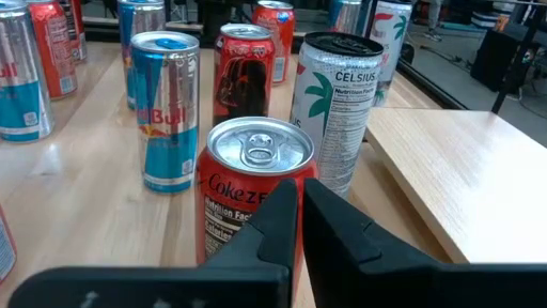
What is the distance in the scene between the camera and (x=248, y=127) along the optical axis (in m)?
0.159

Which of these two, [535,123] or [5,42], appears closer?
[5,42]

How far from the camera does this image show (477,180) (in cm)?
29.1

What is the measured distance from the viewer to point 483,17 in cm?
264.0

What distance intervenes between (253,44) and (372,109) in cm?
14.8

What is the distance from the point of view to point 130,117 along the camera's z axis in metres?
0.389

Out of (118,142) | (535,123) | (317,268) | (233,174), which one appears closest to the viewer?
(317,268)

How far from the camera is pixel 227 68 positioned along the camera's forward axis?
335 millimetres

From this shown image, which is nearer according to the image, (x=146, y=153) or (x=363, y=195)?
(x=146, y=153)

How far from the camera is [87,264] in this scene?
0.233 m

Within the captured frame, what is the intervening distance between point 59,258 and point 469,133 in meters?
0.380

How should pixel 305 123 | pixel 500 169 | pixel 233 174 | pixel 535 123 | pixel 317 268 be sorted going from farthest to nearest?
pixel 535 123
pixel 500 169
pixel 305 123
pixel 233 174
pixel 317 268

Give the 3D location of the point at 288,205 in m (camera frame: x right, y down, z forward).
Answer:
(0.004, 0.012, 0.085)

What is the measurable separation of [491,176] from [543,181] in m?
0.047

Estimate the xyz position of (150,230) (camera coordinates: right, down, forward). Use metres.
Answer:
(-0.092, 0.057, 0.263)

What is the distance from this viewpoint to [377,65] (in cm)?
22.3

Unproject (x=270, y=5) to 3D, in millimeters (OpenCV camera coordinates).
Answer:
(-3, -193, 445)

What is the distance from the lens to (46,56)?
1.191ft

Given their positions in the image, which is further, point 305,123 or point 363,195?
point 363,195

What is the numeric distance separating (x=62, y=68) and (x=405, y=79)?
518mm

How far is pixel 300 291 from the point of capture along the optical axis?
0.776 feet

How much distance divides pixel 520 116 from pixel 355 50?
2901 millimetres

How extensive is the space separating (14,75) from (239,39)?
0.676ft
